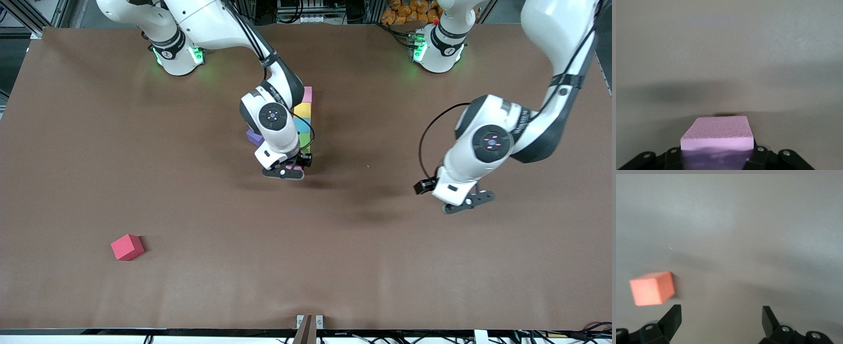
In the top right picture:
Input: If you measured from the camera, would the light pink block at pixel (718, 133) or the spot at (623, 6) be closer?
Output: The light pink block at pixel (718, 133).
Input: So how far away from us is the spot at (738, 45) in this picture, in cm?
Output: Roughly 17.8 centimeters.
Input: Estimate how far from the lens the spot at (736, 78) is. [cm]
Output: Roughly 18.4 centimeters.
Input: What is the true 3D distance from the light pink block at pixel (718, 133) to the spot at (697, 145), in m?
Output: Roughly 0.020 meters.
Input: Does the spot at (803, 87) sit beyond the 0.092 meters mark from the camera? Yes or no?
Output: Yes.
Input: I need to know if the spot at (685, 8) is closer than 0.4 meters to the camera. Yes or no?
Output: Yes.
